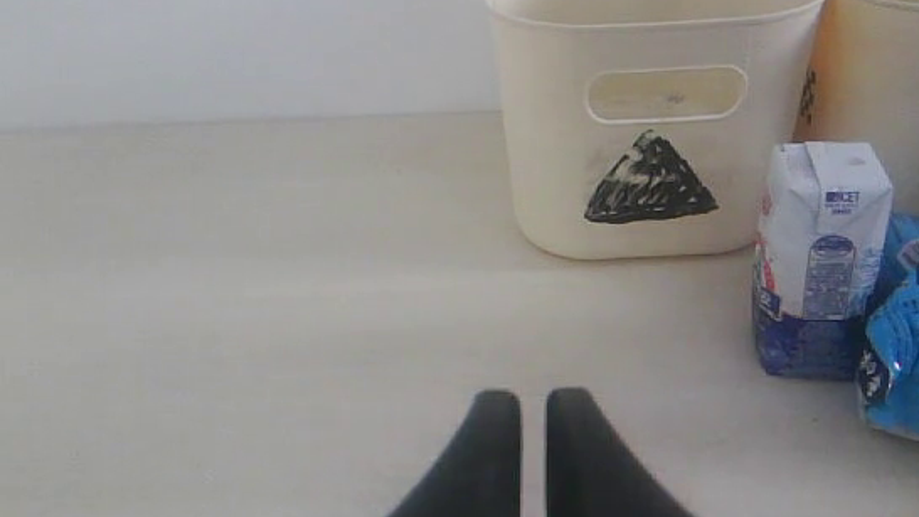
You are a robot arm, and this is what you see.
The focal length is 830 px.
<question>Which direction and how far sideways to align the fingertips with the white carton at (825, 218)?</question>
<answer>11.4 centimetres right</answer>
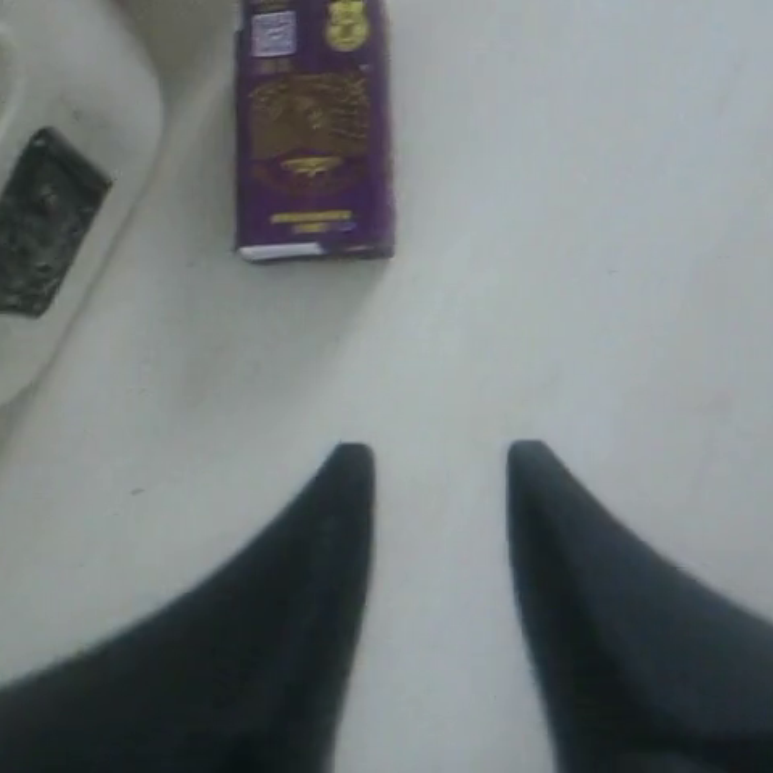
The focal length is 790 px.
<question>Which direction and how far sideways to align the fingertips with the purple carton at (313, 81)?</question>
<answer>4.3 centimetres left</answer>
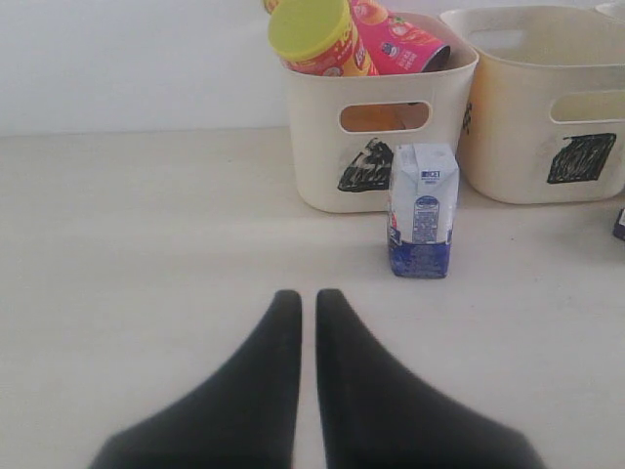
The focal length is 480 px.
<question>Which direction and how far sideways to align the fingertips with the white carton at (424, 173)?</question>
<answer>8.0 centimetres right</answer>
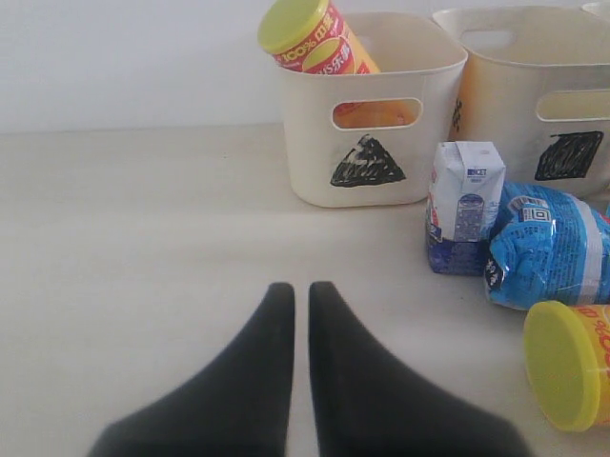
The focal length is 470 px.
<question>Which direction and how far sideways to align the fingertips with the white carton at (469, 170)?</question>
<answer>11.3 centimetres right</answer>
